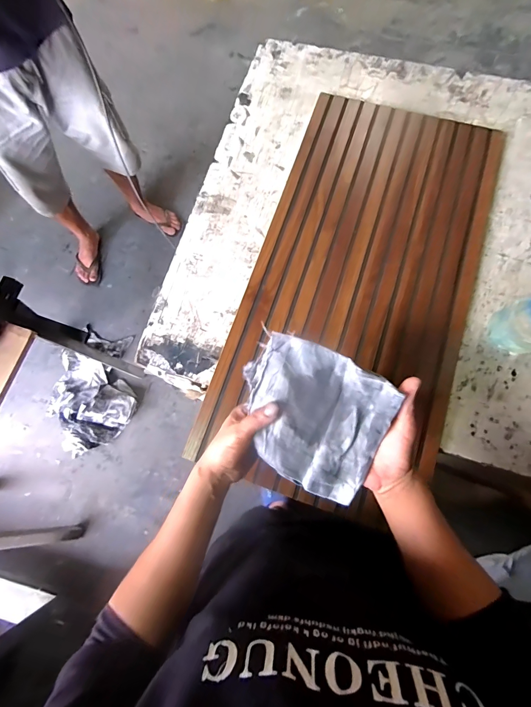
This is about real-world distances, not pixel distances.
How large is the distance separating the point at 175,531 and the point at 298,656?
0.193m

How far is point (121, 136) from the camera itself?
113.2 cm

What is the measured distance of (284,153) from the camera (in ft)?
2.274

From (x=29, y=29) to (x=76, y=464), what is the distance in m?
1.354

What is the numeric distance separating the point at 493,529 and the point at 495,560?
15.6 centimetres

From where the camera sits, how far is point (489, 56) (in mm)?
1864

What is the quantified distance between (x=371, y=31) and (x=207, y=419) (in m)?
2.604

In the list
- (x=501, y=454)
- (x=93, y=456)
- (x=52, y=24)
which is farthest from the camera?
(x=93, y=456)

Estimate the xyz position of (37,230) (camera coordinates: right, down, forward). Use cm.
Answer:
(-110.0, -59.6, 162.9)

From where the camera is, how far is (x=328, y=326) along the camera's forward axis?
0.573 m

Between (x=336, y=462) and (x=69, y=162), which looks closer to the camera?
(x=336, y=462)

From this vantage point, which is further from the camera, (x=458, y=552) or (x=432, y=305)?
(x=432, y=305)

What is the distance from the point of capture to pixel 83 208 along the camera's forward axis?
1.737 metres

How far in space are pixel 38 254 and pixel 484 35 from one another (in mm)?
2657

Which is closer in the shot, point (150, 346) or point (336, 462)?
point (336, 462)

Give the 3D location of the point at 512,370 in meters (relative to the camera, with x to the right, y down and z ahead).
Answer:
(0.406, 0.028, 0.556)

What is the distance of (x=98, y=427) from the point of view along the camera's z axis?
1.342 m

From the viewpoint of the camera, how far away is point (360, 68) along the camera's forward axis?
74.1cm

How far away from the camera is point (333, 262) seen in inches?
23.81

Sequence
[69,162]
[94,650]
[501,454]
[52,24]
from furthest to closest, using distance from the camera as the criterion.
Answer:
[69,162], [52,24], [501,454], [94,650]

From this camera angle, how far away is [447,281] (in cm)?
58.2

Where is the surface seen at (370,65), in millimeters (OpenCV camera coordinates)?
(231, -633, 742)

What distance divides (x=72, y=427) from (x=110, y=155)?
3.338 ft
